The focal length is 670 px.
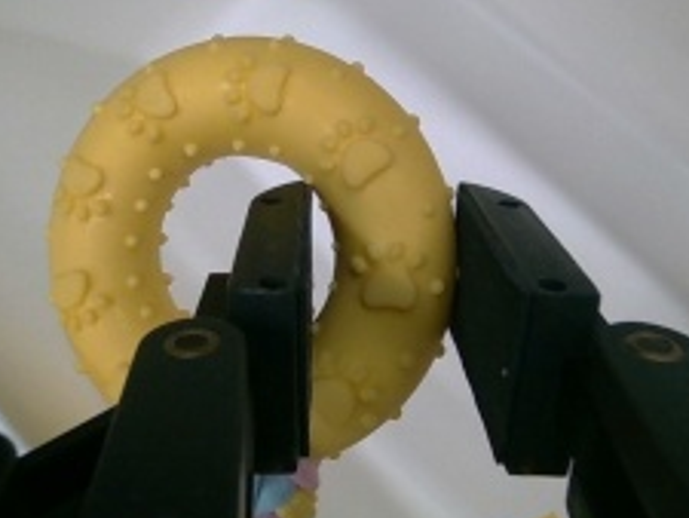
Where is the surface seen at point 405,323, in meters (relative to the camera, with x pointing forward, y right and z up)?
(0.096, 0.009, -0.009)

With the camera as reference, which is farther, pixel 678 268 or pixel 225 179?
pixel 225 179

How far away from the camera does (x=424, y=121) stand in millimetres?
250

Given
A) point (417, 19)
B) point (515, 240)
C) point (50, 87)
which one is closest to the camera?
point (515, 240)

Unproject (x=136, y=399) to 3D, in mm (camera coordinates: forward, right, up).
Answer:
(63, -20, -13)

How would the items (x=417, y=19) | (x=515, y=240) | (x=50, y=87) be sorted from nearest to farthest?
(x=515, y=240) < (x=50, y=87) < (x=417, y=19)

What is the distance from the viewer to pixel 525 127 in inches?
9.58

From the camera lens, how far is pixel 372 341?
96 mm

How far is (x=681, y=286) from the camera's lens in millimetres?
230

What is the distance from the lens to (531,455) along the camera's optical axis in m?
0.082

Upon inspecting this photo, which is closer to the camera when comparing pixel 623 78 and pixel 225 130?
pixel 225 130

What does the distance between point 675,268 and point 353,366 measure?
0.175 m

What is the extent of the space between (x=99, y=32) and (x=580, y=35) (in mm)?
169

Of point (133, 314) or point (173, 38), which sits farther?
point (173, 38)

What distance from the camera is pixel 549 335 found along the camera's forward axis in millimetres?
76

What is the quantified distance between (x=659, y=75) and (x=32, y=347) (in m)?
0.206

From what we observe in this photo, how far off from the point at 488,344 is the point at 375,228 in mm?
23

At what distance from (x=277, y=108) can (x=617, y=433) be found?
5.9 cm

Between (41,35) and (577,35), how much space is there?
18.2 centimetres

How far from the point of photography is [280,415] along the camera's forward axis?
0.260ft

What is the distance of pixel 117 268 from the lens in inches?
3.81

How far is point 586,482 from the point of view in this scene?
0.250 feet

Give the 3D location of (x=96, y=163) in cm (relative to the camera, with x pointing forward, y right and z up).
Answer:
(9.5, -3.6, 1.4)
